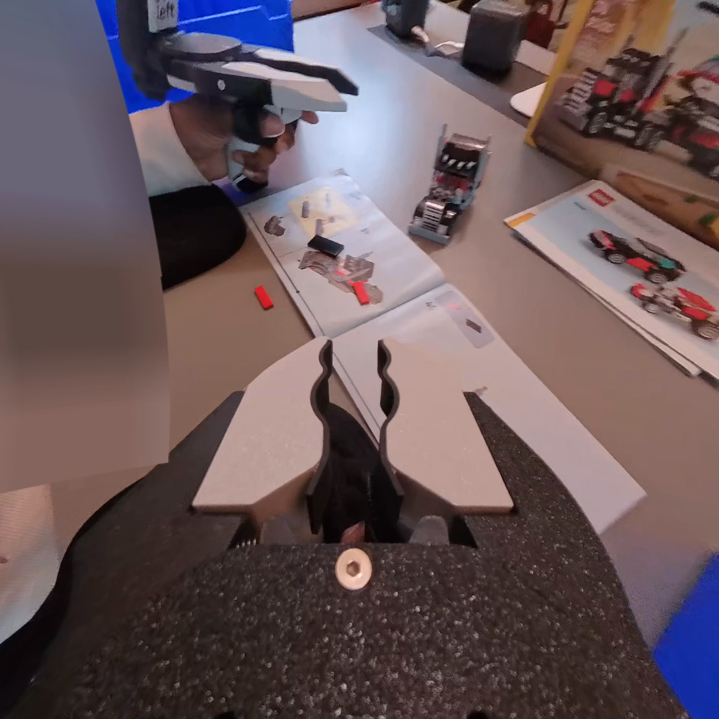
So how far away from us is the red tile at (264, 297) in this picture? Roughly is fine. Tell me briefly.
Answer:
Depth: 26 cm.
What is the depth value of the point at (619, 167)? Roughly is fine. Tell me briefly.
Answer:
Around 30 cm.
Where along the depth axis is the point at (357, 119), counting from the camera? Roughly is fine. Tell me briefly.
Answer:
Roughly 40 cm.
From the camera, how far is the booklet at (389, 264)? Roughly is fine. Tell me briefly.
Answer:
It's 28 cm away.
